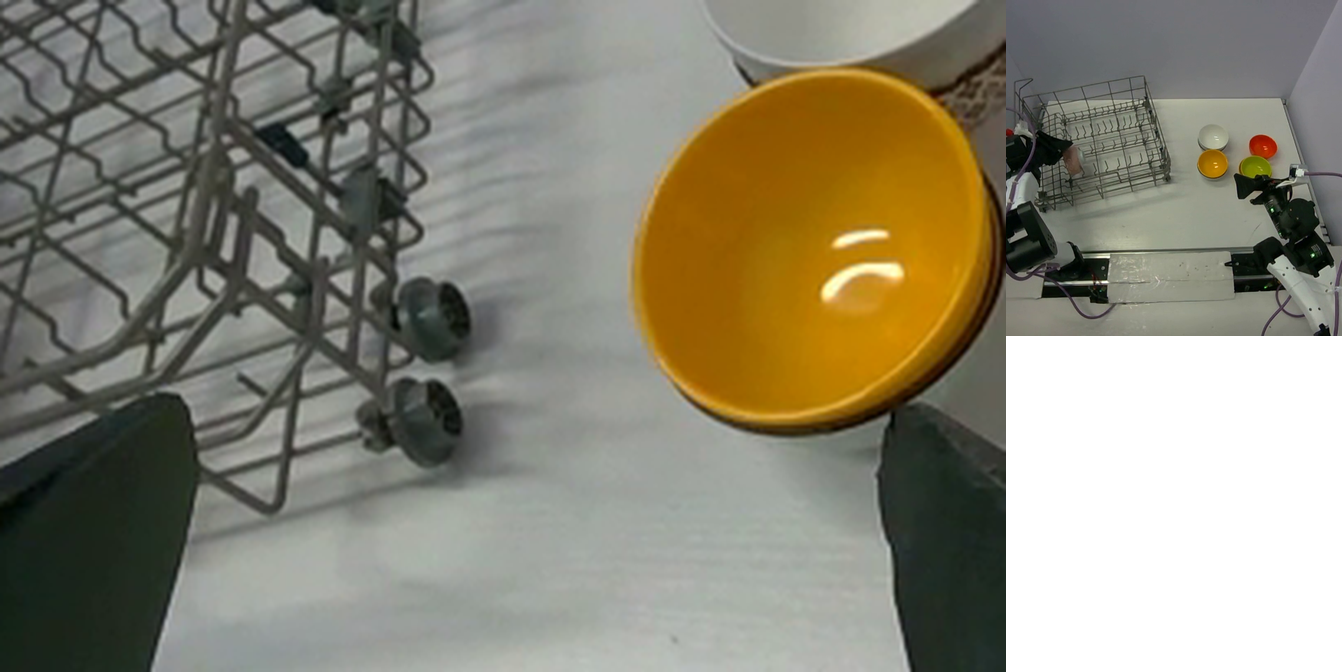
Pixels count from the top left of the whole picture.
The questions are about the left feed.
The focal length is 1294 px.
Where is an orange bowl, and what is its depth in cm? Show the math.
Position in the image: (814, 245)
Opposite edges: (643, 338), (981, 169)
Apparent size = √((981 - 643)² + (338 - 169)²) = 378 px
Physical size ≈ 11.1 cm
Depth = focal length × physical size / apparent size = 1294 × 11.1 / 378 = 38.0 cm
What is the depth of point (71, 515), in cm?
11.2
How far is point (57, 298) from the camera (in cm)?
67.9
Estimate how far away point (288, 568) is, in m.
0.512
